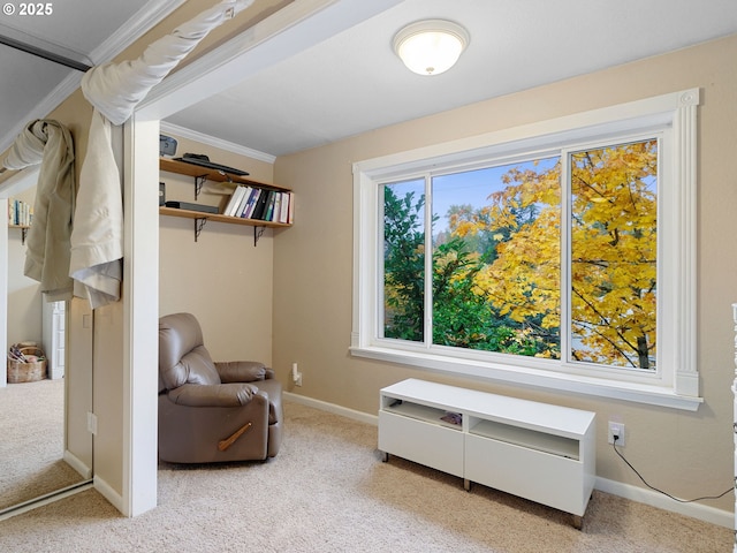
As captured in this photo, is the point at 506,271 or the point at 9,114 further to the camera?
the point at 506,271

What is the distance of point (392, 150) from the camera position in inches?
124

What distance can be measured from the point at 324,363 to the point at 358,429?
683 mm

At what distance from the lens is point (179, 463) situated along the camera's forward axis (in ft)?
8.23

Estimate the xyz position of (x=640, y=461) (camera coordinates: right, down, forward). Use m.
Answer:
(1.48, 1.00, 2.18)

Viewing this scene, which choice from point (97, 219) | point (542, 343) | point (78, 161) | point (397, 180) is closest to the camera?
point (97, 219)

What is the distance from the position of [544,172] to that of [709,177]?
2.89ft

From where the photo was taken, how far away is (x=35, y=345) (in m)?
2.01

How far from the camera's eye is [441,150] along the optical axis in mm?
2889

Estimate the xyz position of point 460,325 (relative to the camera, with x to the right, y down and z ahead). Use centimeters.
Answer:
(69, 37, 302)

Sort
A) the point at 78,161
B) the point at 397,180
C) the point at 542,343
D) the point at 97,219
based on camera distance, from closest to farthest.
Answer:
the point at 97,219, the point at 78,161, the point at 542,343, the point at 397,180

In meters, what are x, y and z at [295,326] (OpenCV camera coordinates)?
(-0.69, 0.47, 3.80)

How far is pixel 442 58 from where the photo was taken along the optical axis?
6.53 feet

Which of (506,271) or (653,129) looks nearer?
(653,129)

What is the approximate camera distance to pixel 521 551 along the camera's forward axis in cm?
178

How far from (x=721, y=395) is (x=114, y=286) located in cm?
302

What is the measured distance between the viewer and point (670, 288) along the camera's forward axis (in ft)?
7.25

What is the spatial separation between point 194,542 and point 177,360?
112cm

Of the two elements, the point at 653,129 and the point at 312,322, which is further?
the point at 312,322

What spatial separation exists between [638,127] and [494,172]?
0.87 metres

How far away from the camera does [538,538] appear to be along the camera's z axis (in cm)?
186

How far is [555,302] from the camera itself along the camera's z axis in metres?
2.61

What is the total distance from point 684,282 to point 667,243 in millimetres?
273
